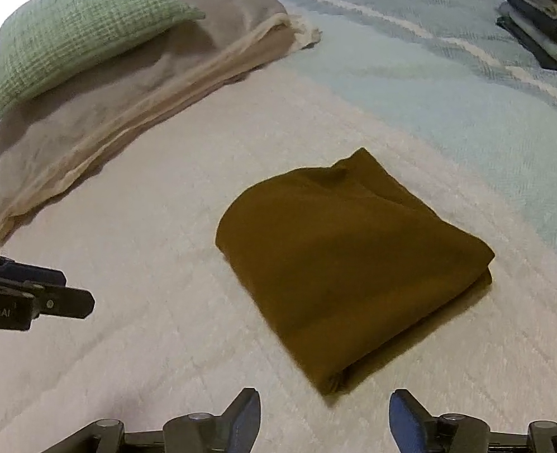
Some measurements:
In this image, the depth of the pillow at x=85, y=28 is roughly 0.59 meters.
In this image, the depth of the bed at x=101, y=359 is roughly 0.40 meters.
In this image, the depth of the blanket at x=147, y=97 is roughly 0.64 meters.
In this image, the depth of point x=10, y=88 is roughly 0.58 meters.
